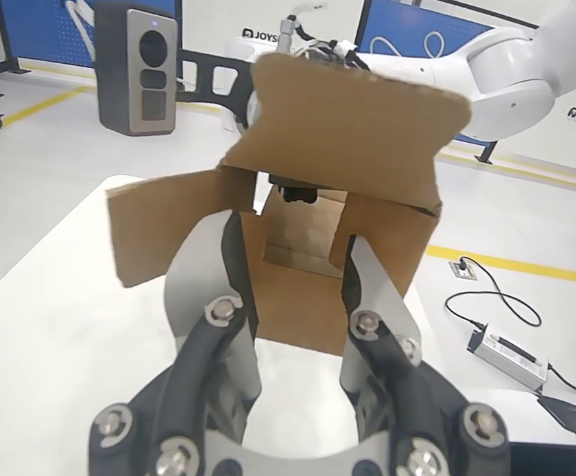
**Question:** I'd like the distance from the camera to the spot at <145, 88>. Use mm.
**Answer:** 182 millimetres

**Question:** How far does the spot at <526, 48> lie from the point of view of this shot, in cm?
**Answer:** 35.0 centimetres

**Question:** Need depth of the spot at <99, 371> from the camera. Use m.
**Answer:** 0.347 metres

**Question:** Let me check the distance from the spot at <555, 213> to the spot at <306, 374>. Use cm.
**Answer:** 285.1 centimetres

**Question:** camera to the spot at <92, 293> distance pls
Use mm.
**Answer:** 425 millimetres

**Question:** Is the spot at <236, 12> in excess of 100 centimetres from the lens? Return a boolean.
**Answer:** true

